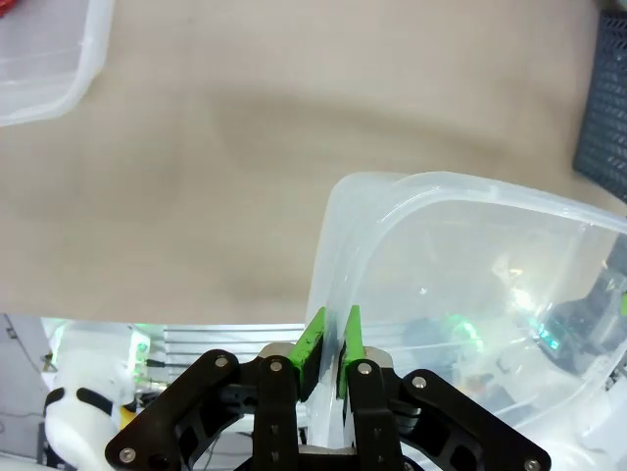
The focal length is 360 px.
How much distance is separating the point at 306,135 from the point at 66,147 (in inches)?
9.50

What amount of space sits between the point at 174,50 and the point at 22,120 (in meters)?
0.149

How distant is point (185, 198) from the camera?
0.338 m

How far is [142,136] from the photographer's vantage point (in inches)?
11.73

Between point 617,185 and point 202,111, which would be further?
point 617,185

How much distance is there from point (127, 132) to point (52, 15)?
0.149 meters

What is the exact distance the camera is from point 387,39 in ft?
1.008

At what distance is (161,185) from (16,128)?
0.572ft

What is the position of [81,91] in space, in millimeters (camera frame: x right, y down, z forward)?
(-155, -100, 187)

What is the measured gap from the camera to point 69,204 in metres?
0.306

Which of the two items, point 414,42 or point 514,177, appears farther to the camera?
point 514,177

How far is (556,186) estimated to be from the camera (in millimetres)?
461

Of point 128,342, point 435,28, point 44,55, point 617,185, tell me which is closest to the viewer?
point 44,55

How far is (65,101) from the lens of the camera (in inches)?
7.16

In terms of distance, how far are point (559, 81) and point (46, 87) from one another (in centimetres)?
61.1

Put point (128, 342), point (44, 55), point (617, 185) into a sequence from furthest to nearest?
1. point (128, 342)
2. point (617, 185)
3. point (44, 55)

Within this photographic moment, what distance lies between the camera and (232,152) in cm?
32.9

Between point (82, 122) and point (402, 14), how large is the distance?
1.073ft

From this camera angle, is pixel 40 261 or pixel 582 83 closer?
pixel 40 261

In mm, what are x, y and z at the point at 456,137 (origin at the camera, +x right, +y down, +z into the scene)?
(165, -119, 378)

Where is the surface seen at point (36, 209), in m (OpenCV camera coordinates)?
(-0.295, -0.033, 0.296)

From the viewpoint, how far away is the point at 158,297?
384 millimetres

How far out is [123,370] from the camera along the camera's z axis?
1.566 feet
